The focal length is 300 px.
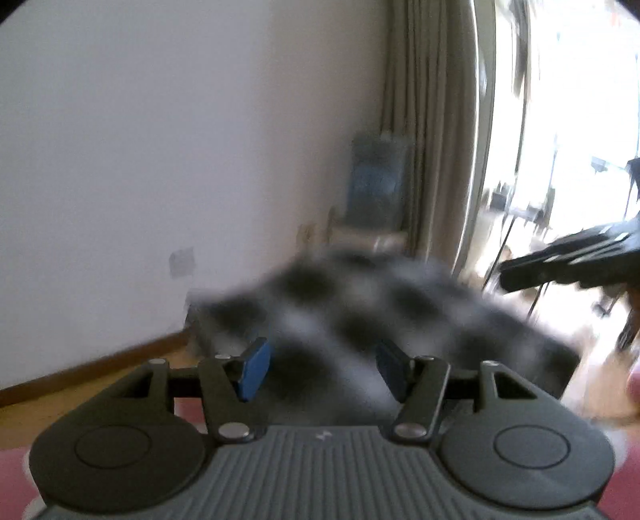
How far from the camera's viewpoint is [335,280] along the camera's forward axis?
0.844ft

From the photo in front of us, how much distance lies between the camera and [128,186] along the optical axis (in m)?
0.734

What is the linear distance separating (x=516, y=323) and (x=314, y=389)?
0.202m

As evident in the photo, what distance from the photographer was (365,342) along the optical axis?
0.679 ft

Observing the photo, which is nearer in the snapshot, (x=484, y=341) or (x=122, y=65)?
(x=484, y=341)

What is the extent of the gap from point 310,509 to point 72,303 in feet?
3.463

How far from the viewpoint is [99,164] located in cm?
64.5

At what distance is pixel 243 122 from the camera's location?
88.9 centimetres

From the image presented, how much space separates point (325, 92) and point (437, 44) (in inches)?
20.64

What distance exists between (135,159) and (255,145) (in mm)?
426

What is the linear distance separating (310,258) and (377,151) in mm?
928

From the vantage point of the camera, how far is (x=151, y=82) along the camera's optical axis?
643mm

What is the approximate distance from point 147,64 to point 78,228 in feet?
1.789

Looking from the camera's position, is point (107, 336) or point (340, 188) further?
point (340, 188)

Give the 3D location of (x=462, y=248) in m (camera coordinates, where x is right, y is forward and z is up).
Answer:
(0.729, 1.373, 0.126)

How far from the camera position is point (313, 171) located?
3.734ft

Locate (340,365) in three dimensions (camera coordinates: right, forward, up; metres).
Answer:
(0.013, 0.187, -0.061)

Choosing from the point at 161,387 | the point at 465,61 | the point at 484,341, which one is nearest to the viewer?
the point at 161,387

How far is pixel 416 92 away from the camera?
39.75 inches

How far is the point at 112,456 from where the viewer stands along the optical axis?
1.66 inches

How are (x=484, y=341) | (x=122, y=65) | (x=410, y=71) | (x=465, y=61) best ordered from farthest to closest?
(x=410, y=71)
(x=465, y=61)
(x=122, y=65)
(x=484, y=341)

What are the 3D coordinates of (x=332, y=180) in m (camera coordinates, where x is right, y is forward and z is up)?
(0.055, 1.210, 0.398)

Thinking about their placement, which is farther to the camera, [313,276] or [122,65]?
[122,65]
